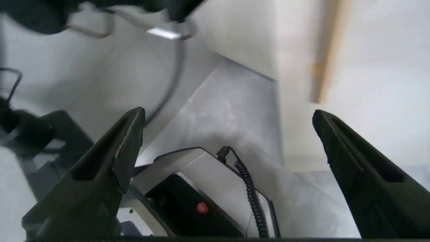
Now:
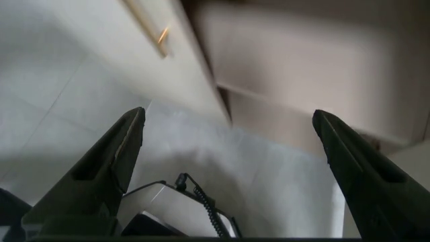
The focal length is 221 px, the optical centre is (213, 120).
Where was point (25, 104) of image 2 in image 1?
[125, 20]
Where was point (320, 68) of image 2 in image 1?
out of view
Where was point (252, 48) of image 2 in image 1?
out of view
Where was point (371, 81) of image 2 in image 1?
out of view
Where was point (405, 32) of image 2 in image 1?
out of view
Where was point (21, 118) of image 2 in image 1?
[119, 32]
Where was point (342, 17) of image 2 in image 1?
out of view
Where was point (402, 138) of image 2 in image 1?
out of view
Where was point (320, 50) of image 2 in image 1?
out of view
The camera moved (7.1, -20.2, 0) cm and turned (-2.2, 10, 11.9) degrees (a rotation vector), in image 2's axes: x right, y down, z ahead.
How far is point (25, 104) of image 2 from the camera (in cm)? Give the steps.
Match in image 1: (125, 20)
Lens distortion: small
With the camera's turn undone = (125, 20) rotated by (2.2, -10, -11.9) degrees = (52, 26)
Disparity in y = 26 - 104 = -78 px
Pixels from centre = 26 - 120 = -94 px
Depth = (focal length * move down - pixels from centre * move ahead) / disparity = (221 * (-20.2) - (-94) * 0) / (-78) = (-4464.2 - 0) / (-78) = -4464.2 / (-78) = 57.2 cm
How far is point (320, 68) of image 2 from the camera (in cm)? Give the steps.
Match in image 1: out of view, so can't triangulate
Depth ≈ 46.4 cm
